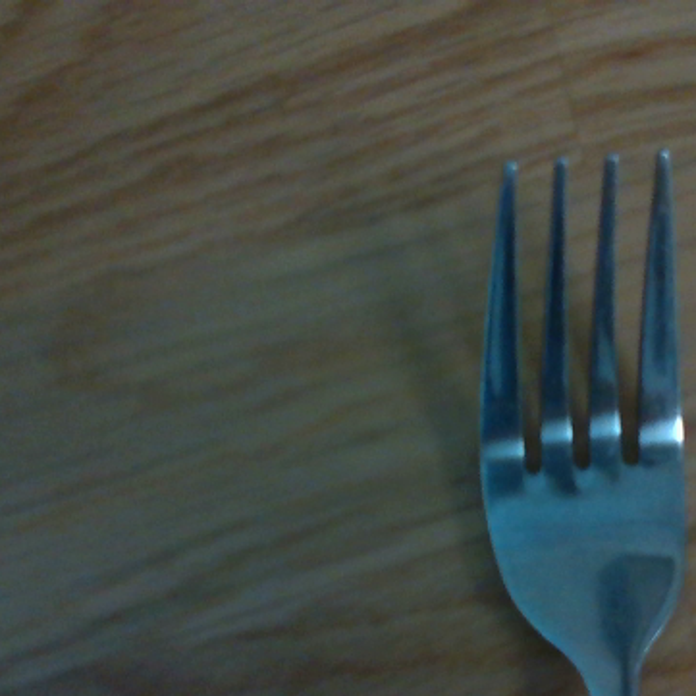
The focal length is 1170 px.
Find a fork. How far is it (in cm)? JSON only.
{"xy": [588, 540], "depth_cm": 15.6}
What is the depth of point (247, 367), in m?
0.17
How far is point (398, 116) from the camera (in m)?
0.17
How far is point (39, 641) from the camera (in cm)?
16.4
